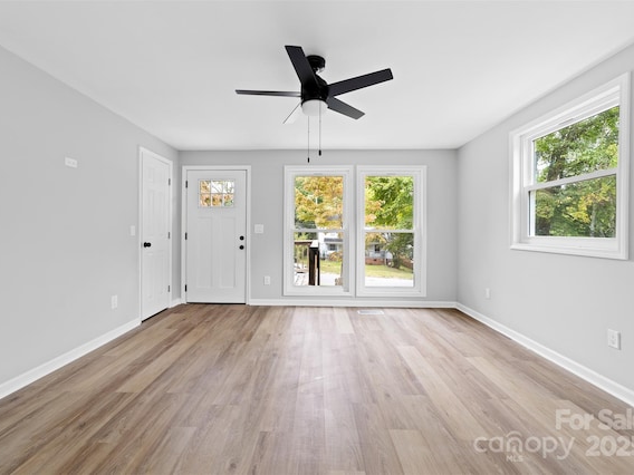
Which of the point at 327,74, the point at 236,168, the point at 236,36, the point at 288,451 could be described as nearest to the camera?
the point at 288,451

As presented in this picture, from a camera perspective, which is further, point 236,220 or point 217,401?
point 236,220

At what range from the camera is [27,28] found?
2.02 meters

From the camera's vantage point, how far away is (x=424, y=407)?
207 cm

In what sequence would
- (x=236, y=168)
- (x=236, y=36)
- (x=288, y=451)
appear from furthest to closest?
(x=236, y=168), (x=236, y=36), (x=288, y=451)

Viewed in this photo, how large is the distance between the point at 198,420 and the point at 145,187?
3.08 metres

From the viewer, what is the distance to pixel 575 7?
185 cm

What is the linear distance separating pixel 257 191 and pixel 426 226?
2626 mm

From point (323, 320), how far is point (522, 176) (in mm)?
2788

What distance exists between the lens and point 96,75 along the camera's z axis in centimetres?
261

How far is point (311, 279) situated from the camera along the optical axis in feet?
16.6

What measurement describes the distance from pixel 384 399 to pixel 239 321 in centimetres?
236

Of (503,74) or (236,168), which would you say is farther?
(236,168)

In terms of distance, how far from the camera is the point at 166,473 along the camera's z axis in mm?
1482

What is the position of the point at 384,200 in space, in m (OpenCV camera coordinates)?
(1.04, -0.58, 4.98)

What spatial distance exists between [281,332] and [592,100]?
3.47 meters

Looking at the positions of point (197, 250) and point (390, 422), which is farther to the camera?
point (197, 250)

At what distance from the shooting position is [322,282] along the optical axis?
5.04 metres

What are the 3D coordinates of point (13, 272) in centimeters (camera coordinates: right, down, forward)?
(-215, 25, 226)

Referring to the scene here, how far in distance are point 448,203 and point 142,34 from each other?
4.25 meters

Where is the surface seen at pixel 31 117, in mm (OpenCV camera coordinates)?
(-2161, -908, 2418)

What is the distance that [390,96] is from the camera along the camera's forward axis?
3.02 metres

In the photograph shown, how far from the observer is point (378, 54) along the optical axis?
233 centimetres
